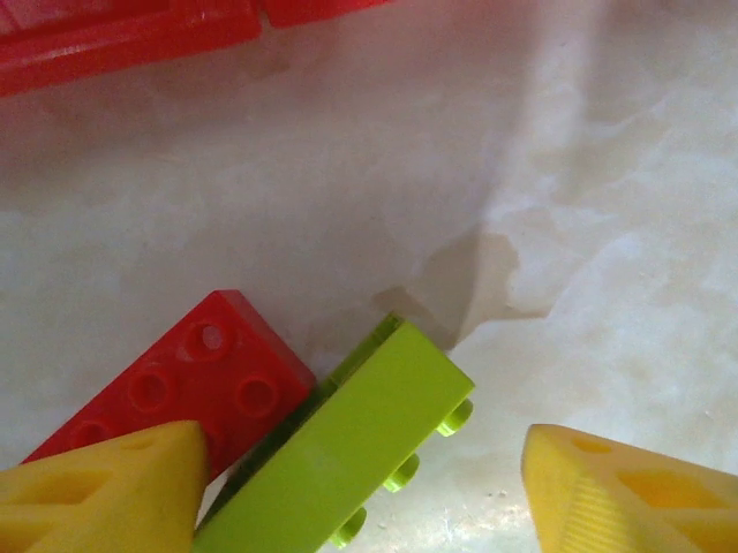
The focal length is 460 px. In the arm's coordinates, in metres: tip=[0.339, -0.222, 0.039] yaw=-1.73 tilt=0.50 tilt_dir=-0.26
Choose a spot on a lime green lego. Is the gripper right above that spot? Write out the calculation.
Lime green lego: pixel (346, 455)
Where the gripper would land: (365, 445)
Error right in the picture ~ -0.004 m
Error up in the picture ~ 0.000 m
Picture right, in the arm's axes = (cos(yaw), sin(yaw)) = (cos(-1.73), sin(-1.73)) = (-0.159, -0.987)
Picture up, in the arm's axes = (-sin(yaw), cos(yaw)) = (0.987, -0.159)
Move = error right * picture right + error up * picture up = -0.004 * (-0.159, -0.987) + 0.000 * (0.987, -0.159) = (0.001, 0.004) m
Target = tip + move = (0.339, -0.222) + (0.001, 0.004) = (0.340, -0.218) m
Length of the move = sqrt(0.001**2 + 0.004**2) = 0.004 m
Lined up (within 0.02 m)? 0.004 < 0.02, so yes
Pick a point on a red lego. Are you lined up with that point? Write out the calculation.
Red lego: pixel (173, 392)
Where the gripper would land: (365, 445)
Error right in the picture ~ -0.040 m
Error up in the picture ~ 0.011 m
Picture right, in the arm's axes = (cos(yaw), sin(yaw)) = (cos(-1.73), sin(-1.73)) = (-0.159, -0.987)
Picture up, in the arm's axes = (-sin(yaw), cos(yaw)) = (0.987, -0.159)
Move = error right * picture right + error up * picture up = -0.040 * (-0.159, -0.987) + 0.011 * (0.987, -0.159) = (0.017, 0.038) m
Target = tip + move = (0.339, -0.222) + (0.017, 0.038) = (0.356, -0.184) m
Length of the move = sqrt(0.017**2 + 0.038**2) = 0.042 m
Lined up (within 0.02 m)? 0.042 >= 0.02, so no
